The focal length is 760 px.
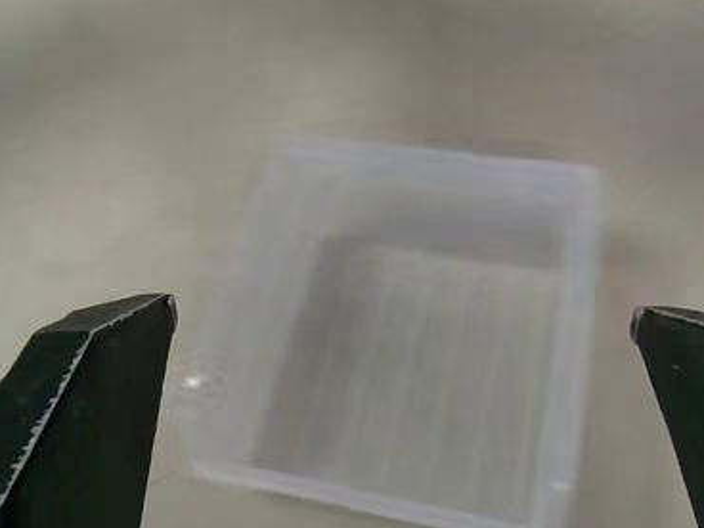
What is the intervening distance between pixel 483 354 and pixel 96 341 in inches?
7.26

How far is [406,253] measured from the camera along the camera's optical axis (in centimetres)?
26.8

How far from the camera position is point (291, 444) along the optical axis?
23.7 cm

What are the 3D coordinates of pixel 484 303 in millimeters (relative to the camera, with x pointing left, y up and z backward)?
(-45, -13, -255)

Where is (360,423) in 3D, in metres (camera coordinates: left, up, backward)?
(-0.003, -0.050, -0.238)

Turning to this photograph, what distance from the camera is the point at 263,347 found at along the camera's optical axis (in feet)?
0.839

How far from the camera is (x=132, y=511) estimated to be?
84 millimetres

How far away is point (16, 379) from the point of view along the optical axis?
69 mm

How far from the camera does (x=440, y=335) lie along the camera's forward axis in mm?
251

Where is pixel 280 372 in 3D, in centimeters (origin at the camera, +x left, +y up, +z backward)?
(2.4, -3.6, -25.1)

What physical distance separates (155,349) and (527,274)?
0.596 ft

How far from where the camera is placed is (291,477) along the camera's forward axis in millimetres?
230

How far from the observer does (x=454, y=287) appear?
0.259 meters

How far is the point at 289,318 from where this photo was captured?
0.854 feet

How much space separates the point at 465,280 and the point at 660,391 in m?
0.161
